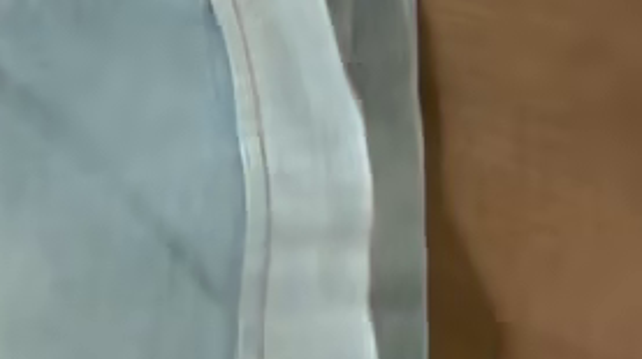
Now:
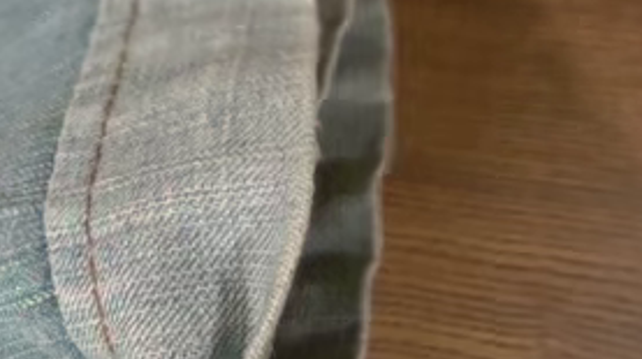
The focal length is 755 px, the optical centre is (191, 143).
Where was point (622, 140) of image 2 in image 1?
out of view
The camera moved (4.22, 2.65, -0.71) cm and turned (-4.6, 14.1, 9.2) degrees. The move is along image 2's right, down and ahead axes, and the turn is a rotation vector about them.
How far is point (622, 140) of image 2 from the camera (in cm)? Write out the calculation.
Same point in image 1: out of view, so can't triangulate
Estimated depth ≈ 19.5 cm
